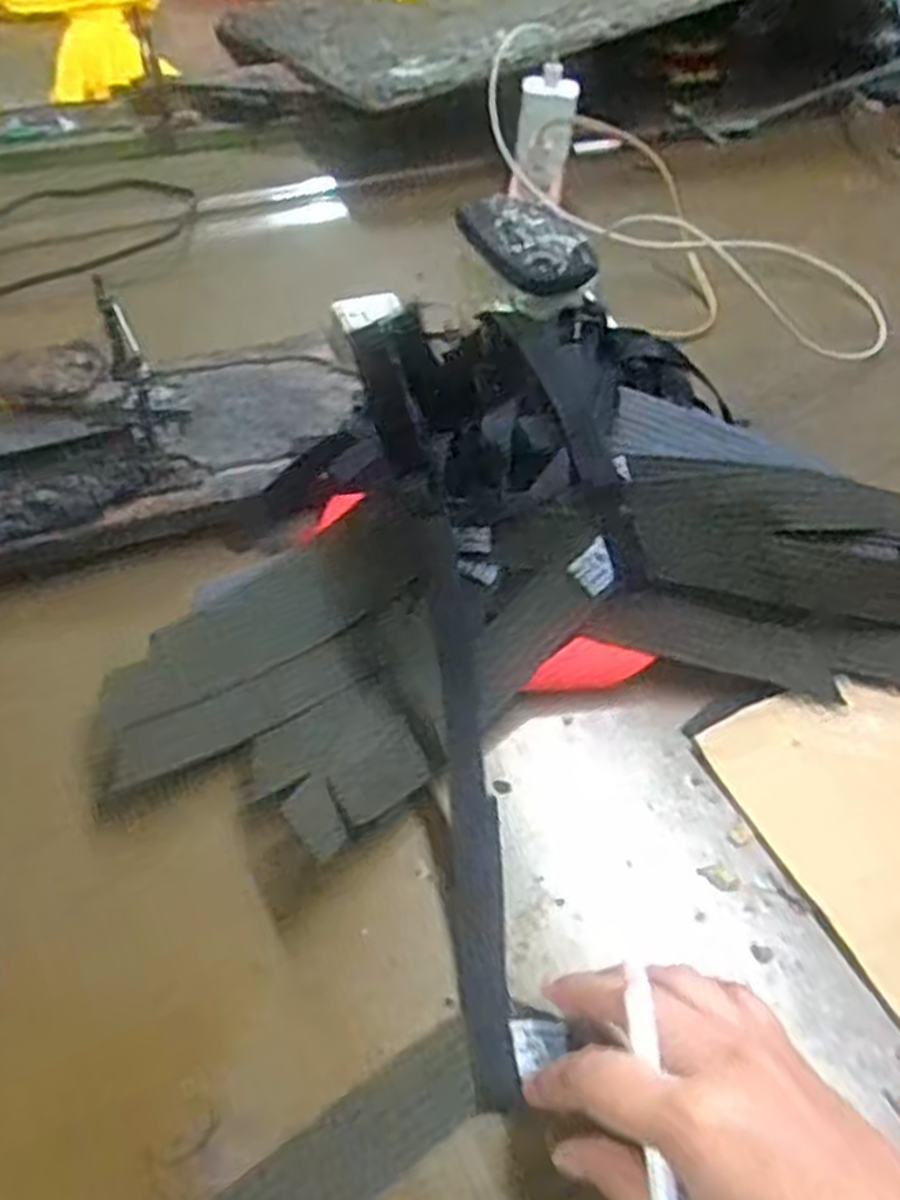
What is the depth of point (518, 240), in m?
0.546
